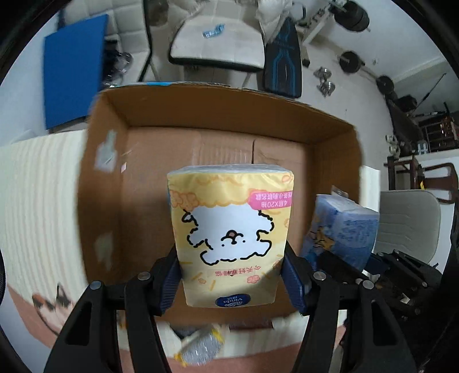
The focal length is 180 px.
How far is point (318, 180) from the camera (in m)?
0.28
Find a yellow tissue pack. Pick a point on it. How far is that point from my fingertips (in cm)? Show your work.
Where the fingertips would meet: at (229, 240), depth: about 13.1 cm
Yellow tissue pack: at (230, 213), depth: about 8.6 cm
Forward = object depth - fingertip depth = 8.6 - 13.1 = -4.5 cm
Right of the fingertips: about 0.0 cm
Down from the fingertips: about -2.6 cm
Total distance = sqrt(forward^2 + right^2 + down^2) = sqrt((-4.5)^2 + 0.0^2 + (-2.6)^2) = 5.2 cm
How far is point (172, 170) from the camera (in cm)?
24.2
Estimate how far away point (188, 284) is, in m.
0.10
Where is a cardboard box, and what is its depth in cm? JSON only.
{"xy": [161, 130], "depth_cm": 23.7}
